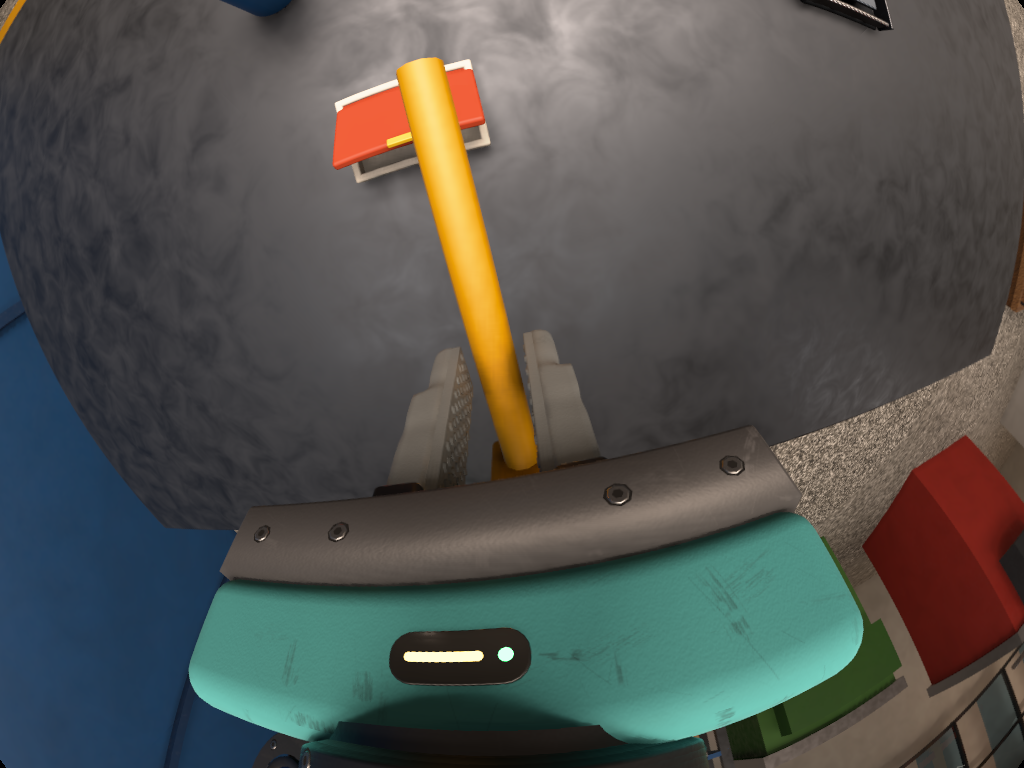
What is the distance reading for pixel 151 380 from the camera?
391 mm

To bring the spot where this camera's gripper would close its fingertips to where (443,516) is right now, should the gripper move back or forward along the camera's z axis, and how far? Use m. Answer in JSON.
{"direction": "back", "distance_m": 0.090}

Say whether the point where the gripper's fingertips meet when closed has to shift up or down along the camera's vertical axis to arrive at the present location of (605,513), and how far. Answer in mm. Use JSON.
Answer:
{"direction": "down", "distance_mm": 29}

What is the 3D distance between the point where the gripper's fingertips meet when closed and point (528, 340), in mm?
19

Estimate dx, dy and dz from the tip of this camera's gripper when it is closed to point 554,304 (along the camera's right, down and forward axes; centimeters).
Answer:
(4.8, -6.9, 21.8)

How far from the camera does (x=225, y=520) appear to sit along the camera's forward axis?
0.564 metres

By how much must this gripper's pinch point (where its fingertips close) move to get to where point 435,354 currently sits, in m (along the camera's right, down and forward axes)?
(-0.074, -0.022, 0.243)

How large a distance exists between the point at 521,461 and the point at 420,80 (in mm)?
148

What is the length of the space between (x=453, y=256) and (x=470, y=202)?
0.019 metres

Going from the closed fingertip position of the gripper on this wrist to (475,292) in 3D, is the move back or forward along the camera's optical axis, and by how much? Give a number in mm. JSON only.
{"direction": "back", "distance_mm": 28}

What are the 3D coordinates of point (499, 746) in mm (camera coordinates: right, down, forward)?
(-1, 37, 27)

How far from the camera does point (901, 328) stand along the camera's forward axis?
0.390 m

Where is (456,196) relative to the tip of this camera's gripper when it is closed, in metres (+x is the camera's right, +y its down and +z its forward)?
(-0.011, -0.049, -0.044)

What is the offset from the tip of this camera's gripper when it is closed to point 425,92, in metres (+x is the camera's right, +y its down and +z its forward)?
(-0.020, -0.079, -0.061)

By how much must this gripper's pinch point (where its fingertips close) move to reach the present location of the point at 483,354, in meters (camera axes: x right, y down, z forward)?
(-0.004, -0.001, -0.017)

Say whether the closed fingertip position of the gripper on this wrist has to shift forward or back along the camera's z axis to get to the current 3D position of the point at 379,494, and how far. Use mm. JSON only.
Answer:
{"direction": "back", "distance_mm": 70}

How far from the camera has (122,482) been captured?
120.7cm

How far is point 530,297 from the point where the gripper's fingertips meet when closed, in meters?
0.227

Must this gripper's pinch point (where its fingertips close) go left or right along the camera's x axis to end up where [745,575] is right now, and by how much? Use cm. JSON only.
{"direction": "right", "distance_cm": 3.7}
